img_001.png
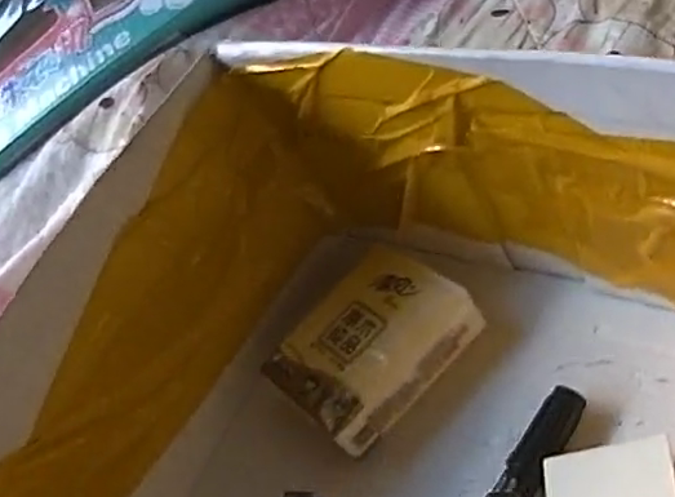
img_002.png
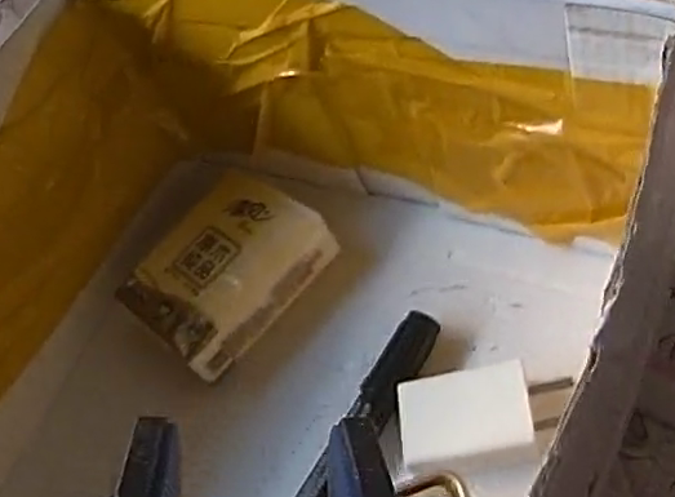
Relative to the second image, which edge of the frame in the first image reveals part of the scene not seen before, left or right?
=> Left.
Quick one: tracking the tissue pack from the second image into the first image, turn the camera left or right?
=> Right.
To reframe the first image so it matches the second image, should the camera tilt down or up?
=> Down.
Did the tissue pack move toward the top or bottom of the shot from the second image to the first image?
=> Bottom.
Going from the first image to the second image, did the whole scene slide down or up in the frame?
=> Up.
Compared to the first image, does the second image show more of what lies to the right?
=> Yes.
